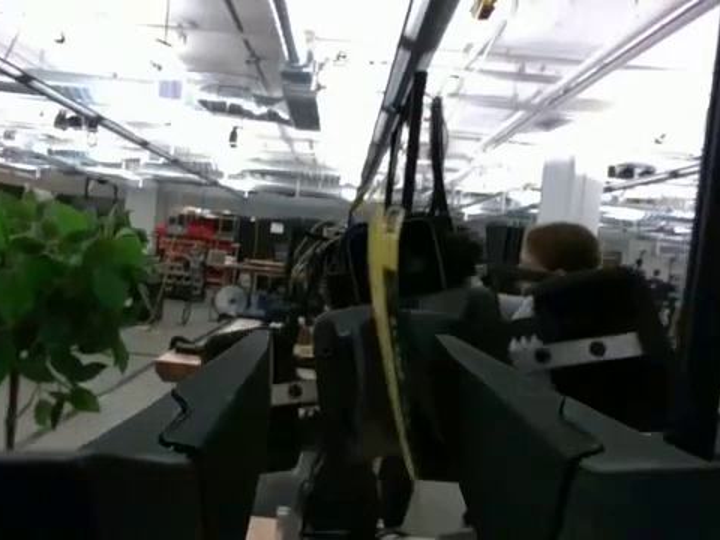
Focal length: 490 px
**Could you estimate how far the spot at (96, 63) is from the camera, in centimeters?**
429.6 cm

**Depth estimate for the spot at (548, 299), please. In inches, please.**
8.5 in

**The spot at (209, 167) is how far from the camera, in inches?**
205.6 in

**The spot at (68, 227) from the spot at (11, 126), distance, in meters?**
5.446 m

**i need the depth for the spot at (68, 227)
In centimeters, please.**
35.2 cm

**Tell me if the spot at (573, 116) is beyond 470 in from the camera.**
no

